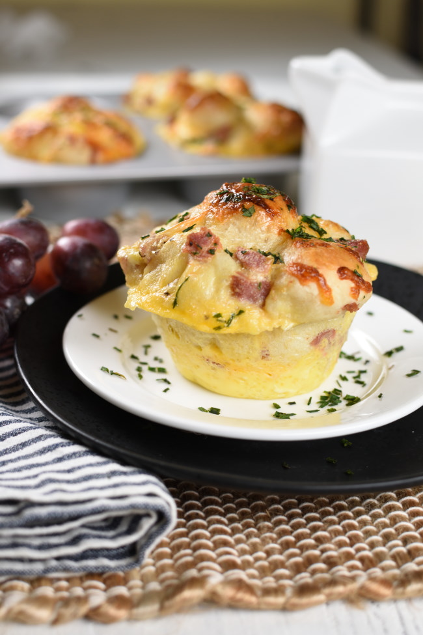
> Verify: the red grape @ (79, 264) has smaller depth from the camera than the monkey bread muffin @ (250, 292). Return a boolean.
False
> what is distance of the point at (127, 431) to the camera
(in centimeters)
34.4 cm
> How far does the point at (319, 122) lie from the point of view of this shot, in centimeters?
55.7 cm
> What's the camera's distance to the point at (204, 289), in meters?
0.351 m
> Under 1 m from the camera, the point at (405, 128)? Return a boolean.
True
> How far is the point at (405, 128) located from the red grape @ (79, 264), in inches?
7.9 in
